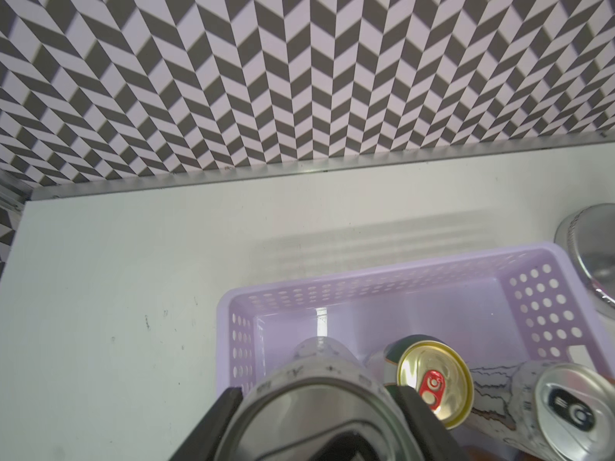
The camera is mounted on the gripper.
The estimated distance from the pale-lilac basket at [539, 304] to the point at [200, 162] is 45.2 cm.
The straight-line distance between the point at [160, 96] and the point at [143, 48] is 4.9 cm.
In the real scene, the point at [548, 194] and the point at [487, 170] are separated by 8.7 cm, point to point.
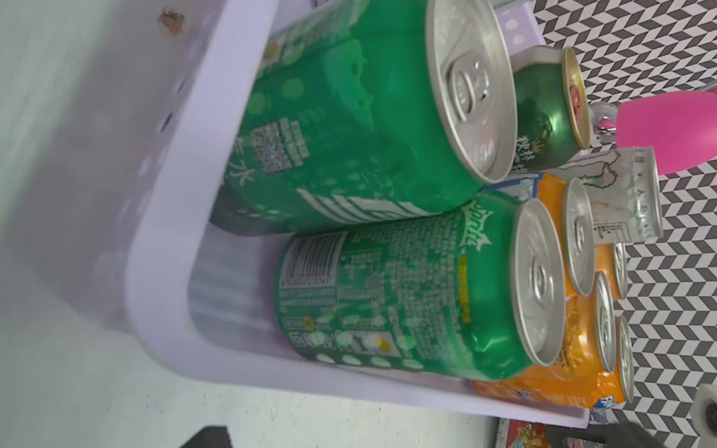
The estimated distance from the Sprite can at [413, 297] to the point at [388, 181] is 4.0 cm.
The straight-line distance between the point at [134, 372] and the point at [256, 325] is 5.2 cm.
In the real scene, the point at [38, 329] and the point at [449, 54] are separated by 14.4 cm, point to point.
